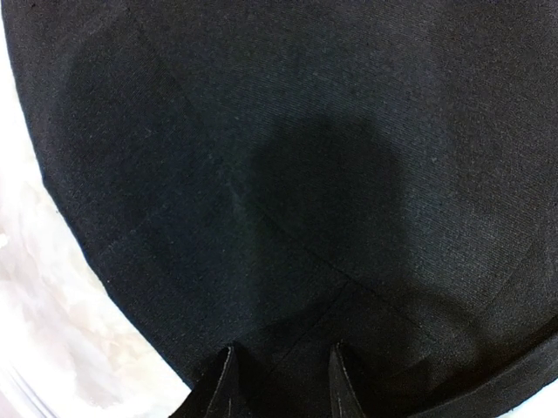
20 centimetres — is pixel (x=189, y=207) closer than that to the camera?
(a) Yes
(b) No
(a)
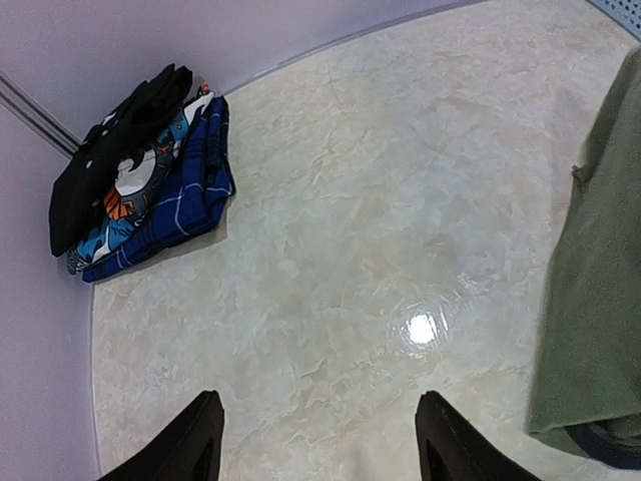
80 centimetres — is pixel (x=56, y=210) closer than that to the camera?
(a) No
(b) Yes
(b)
